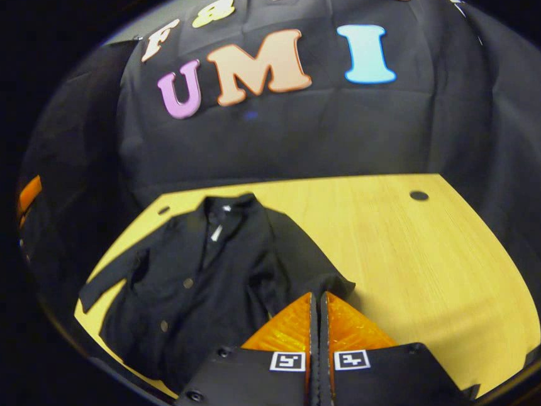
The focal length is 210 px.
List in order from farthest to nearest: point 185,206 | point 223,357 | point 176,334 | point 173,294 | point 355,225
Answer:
1. point 185,206
2. point 355,225
3. point 173,294
4. point 176,334
5. point 223,357

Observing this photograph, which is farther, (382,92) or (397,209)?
(382,92)

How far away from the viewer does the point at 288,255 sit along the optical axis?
0.356 metres

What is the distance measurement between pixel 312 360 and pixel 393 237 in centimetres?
34.7

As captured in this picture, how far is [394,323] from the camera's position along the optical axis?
186 mm

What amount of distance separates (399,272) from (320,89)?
64.5cm

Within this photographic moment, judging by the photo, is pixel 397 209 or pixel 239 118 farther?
pixel 239 118

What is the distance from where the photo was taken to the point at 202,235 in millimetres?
474

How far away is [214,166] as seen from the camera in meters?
0.892

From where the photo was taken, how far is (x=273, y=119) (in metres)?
0.699

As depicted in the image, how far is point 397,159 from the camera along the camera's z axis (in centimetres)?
59.5

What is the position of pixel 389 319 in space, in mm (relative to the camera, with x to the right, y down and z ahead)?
(148, 170, 195)

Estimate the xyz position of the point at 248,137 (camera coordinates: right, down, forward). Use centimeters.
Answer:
(-9.5, -28.8, 77.1)

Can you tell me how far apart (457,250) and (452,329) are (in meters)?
0.179

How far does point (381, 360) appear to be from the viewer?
0.047m

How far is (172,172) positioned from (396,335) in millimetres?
1118

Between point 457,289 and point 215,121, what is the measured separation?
93.8 centimetres

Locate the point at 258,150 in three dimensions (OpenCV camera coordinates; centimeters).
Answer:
(-5.1, -23.2, 78.4)

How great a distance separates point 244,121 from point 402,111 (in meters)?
0.556

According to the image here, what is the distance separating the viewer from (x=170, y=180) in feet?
3.337

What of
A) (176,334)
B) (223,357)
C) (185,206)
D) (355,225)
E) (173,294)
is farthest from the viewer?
(185,206)

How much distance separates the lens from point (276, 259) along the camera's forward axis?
1.143ft
